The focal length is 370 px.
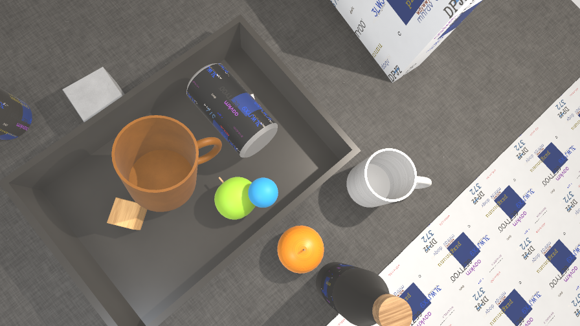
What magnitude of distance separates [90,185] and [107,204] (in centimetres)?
3.8

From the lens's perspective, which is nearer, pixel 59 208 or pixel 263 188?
pixel 263 188

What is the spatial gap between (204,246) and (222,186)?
0.099 m

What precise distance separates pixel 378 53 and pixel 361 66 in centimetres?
3.4

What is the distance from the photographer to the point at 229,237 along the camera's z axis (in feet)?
1.762

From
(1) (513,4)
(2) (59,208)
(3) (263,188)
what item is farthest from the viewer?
(1) (513,4)

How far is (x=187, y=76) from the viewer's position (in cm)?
55.1

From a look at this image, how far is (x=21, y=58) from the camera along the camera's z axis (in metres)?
0.562

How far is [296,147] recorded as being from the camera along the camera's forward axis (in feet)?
1.883

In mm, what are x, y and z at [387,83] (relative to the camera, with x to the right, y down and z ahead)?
(162, -133, 615)

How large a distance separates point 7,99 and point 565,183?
1638mm

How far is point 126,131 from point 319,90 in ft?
1.006

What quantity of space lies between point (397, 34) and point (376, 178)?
21.4cm

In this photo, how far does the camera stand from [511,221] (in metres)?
1.303

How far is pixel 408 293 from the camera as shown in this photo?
3.996ft

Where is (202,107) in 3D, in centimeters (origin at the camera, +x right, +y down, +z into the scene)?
(-11.6, -7.3, 49.1)

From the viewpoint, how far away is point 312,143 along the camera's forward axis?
1.896 ft

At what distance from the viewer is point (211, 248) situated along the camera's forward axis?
532 mm

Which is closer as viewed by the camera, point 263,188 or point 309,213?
point 263,188

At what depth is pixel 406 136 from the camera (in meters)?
0.599

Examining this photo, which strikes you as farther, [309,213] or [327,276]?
[309,213]

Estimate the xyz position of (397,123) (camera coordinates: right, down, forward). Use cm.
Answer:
(17.6, -6.5, 60.2)

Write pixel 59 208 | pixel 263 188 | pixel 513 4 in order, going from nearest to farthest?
1. pixel 263 188
2. pixel 59 208
3. pixel 513 4
